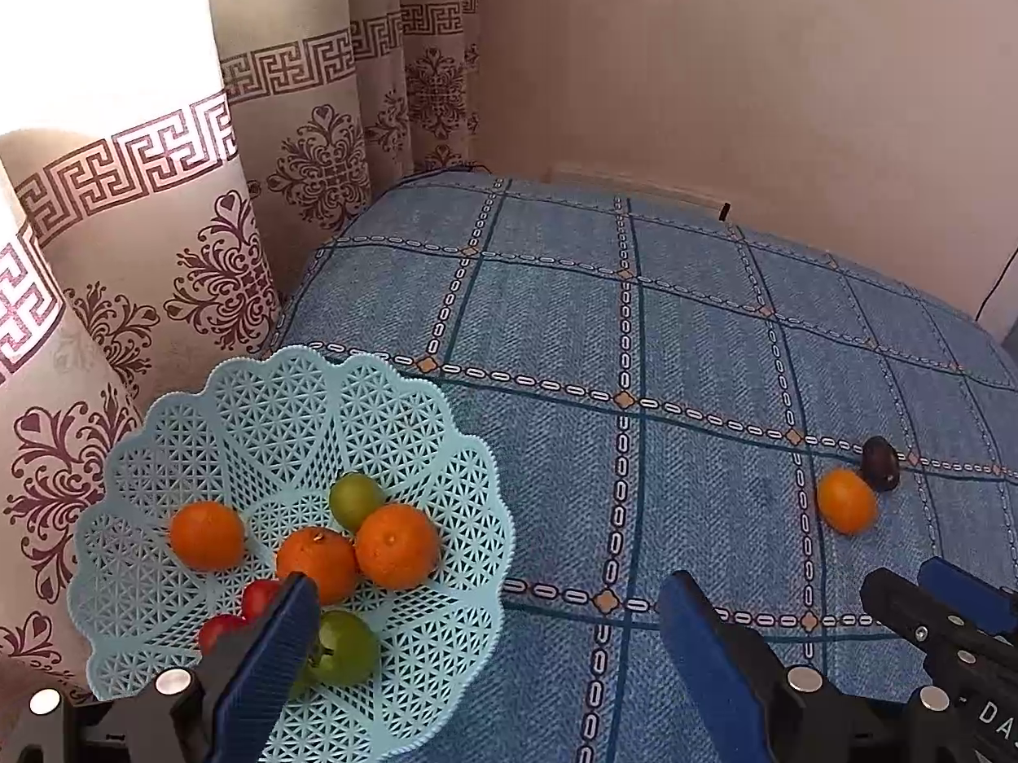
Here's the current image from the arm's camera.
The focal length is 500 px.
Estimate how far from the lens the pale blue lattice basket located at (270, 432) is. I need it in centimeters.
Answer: 26.5 centimeters.
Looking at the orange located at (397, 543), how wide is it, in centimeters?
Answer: 3.8 centimeters.
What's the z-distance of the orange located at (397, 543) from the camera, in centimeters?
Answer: 21.2 centimeters.
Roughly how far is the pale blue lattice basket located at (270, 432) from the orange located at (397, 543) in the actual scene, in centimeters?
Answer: 11.0 centimeters.
